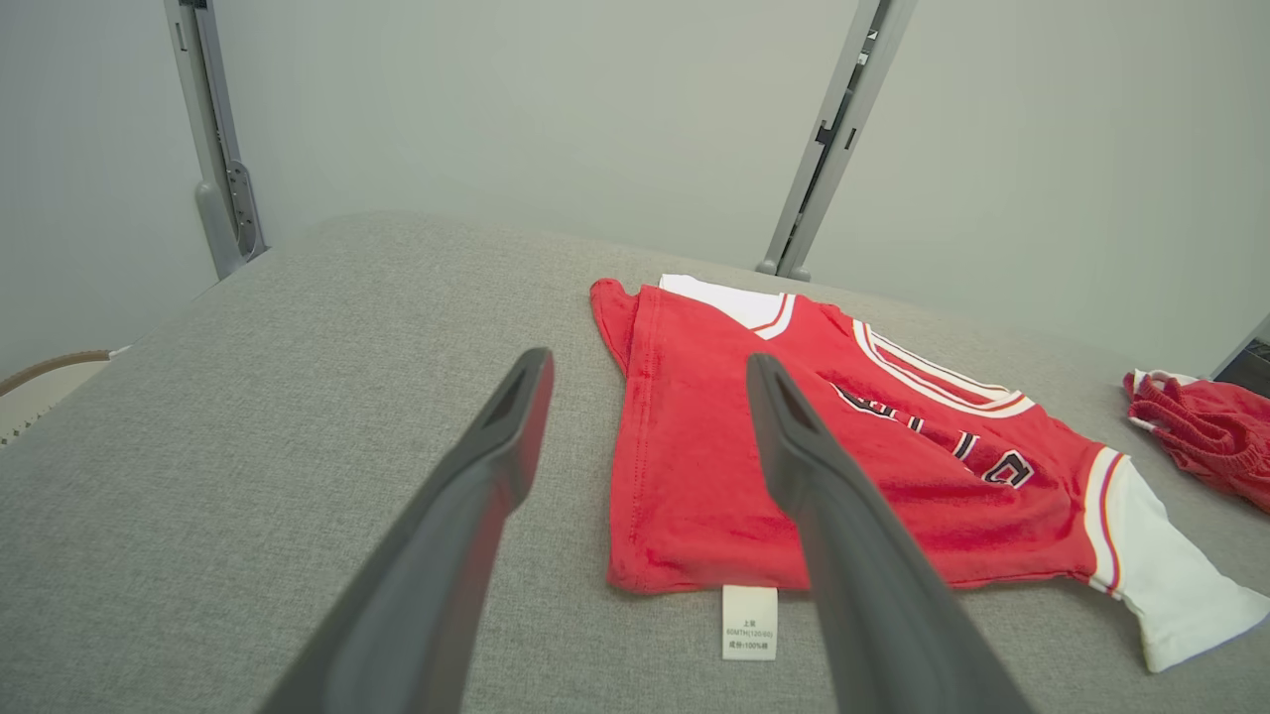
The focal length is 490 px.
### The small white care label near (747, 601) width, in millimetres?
About 26 millimetres across.

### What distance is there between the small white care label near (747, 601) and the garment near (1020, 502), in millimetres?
My estimate is 193 millimetres.

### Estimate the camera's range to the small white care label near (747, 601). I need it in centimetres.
It's about 23.2 centimetres away.

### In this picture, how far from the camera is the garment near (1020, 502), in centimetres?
28.8 centimetres, roughly.

